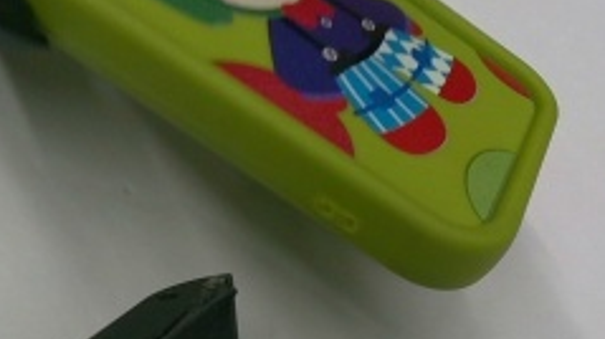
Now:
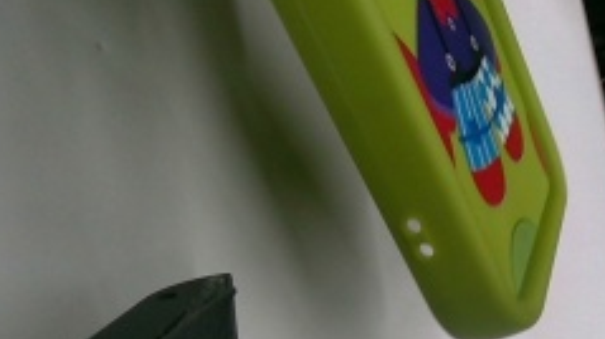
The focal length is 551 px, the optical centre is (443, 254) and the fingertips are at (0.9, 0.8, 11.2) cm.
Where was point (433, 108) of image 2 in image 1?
[300, 102]
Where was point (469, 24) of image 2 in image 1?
[357, 12]
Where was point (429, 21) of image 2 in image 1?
[288, 33]
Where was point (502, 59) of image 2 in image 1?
[423, 21]
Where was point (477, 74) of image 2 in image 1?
[378, 49]
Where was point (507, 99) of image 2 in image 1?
[438, 53]
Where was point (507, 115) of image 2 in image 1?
[440, 66]
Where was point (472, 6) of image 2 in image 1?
out of view
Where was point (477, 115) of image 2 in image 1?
[383, 83]
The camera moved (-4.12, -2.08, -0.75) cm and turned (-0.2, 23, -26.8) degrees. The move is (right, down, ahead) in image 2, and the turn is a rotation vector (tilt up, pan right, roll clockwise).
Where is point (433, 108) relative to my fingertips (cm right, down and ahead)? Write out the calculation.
Same point in image 1: (300, 102)
Lens distortion: small
Without the rotation = (300, 102) rotated by (0.2, -23, 26.8) degrees = (140, -41)
Parallax in x = 140 - 433 = -293 px
Pixels from centre = 140 - 443 = -303 px
Depth = (focal length * move right - pixels from centre * move ahead) / parallax = (551 * (-4.12) - (-303) * (-0.75)) / (-293) = (-2270.12 - 227.25) / (-293) = -2497.37 / (-293) = 8.5 cm
Right of the camera = (x - centre x) * depth / focal length = (433 - 443) * 8.5 / 551 = -0.2 cm
Down from the camera = (y - centre y) * depth / focal length = (108 - 254) * 8.5 / 551 = -2.3 cm
Offset = (right, down, depth) - fingertips = (-0.2, -2.3, 8.5) - (0.9, 0.8, 11.2) = (-1.1, -3.1, -2.7) cm
Would the fingertips close on that exact spot? no
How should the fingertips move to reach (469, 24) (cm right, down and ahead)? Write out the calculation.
Same point in image 1: (357, 12)
Lens distortion: small
Without the rotation = (357, 12) rotated by (0.2, -23, 26.8) degrees = (253, -85)
Parallax in x = 253 - 469 = -216 px
Pixels from centre = 253 - 443 = -190 px
Depth = (focal length * move right - pixels from centre * move ahead) / parallax = (551 * (-4.12) - (-190) * (-0.75)) / (-216) = (-2270.12 - 142.5) / (-216) = -2412.62 / (-216) = 11.2 cm
Right of the camera = (x - centre x) * depth / focal length = (469 - 443) * 11.2 / 551 = 0.5 cm
Down from the camera = (y - centre y) * depth / focal length = (24 - 254) * 11.2 / 551 = -4.7 cm
Offset = (right, down, depth) - fingertips = (0.5, -4.7, 11.2) - (0.9, 0.8, 11.2) = (-0.4, -5.5, 0.0) cm
Would the fingertips close on that exact spot? no
